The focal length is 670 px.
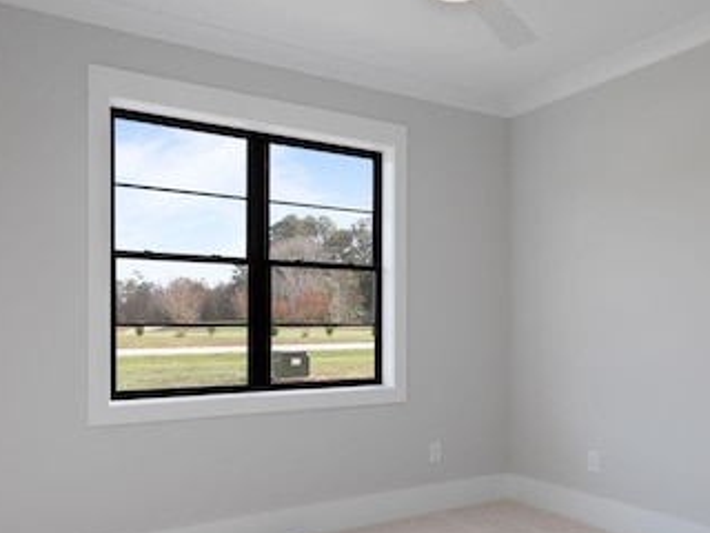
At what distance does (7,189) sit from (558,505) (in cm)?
333

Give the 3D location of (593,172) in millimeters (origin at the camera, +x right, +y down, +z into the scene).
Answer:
(1412, -553, 3843)

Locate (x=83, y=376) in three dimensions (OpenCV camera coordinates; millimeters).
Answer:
(-1234, 521, 3261)

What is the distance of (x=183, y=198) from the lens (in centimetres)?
369

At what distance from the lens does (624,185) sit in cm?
363

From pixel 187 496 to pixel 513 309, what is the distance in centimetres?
231

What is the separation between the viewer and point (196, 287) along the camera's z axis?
12.1ft

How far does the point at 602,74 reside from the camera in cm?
378

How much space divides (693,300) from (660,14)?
1.41 meters

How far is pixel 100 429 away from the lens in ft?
10.7

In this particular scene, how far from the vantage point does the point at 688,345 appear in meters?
3.19

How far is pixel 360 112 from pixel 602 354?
200 cm

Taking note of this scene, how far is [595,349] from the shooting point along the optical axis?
147 inches

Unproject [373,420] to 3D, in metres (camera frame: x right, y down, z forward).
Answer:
(0.12, 0.92, 3.94)

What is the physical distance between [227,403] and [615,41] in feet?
9.17

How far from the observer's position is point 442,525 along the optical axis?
3.76 metres

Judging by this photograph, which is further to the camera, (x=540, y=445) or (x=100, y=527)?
(x=540, y=445)

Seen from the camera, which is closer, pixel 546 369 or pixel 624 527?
pixel 624 527

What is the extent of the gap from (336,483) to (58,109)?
7.65 ft

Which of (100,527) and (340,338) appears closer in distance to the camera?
(100,527)

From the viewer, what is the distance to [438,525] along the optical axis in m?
3.76
